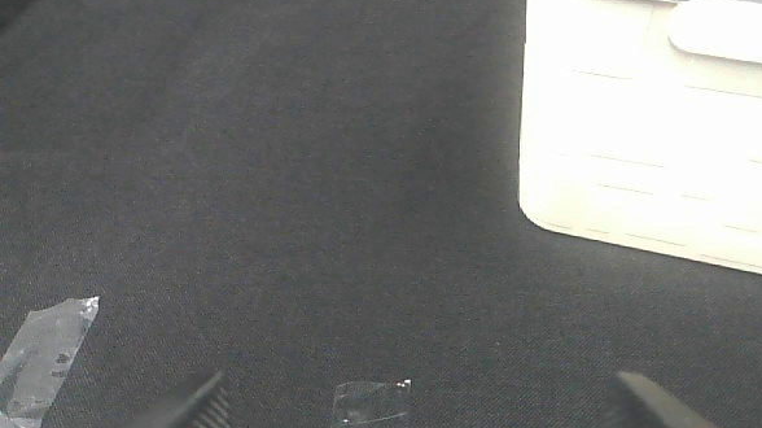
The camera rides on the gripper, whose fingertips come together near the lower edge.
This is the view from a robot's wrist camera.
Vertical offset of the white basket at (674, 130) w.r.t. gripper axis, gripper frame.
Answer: 0.006 metres up
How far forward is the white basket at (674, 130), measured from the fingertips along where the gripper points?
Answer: 0.255 metres
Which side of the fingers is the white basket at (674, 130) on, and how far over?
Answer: 0.148 metres right
